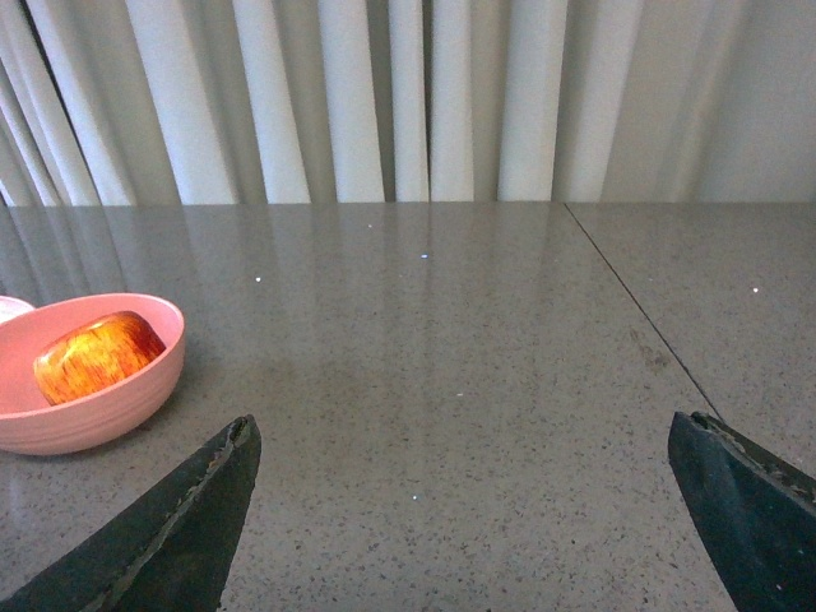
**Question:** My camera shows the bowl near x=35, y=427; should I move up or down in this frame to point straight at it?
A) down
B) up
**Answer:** A

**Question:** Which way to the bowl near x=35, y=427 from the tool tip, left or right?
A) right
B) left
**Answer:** B

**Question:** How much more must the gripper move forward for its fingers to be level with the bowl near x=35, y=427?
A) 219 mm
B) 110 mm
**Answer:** B

